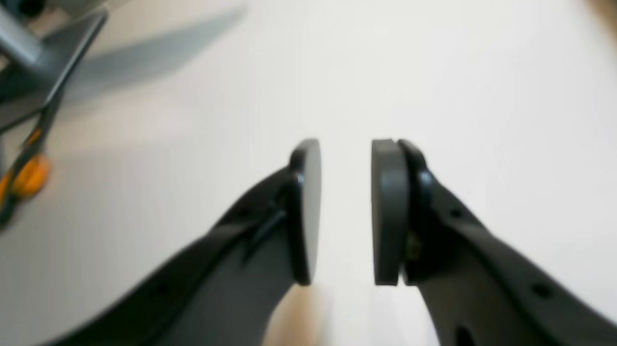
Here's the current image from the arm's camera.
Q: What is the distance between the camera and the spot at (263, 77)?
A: 31.4 centimetres
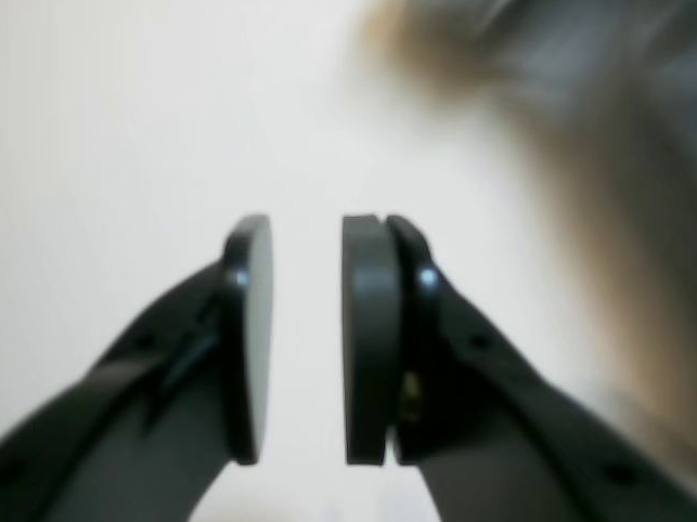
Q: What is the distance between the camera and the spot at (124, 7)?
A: 34.3 centimetres
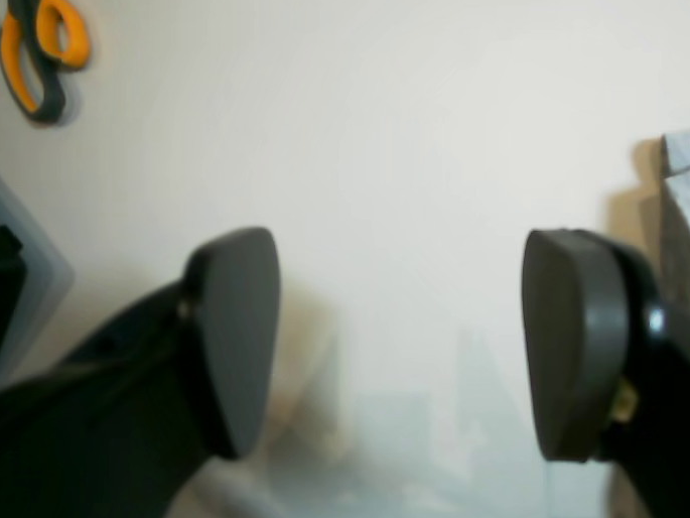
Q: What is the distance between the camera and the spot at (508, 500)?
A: 24.1 centimetres
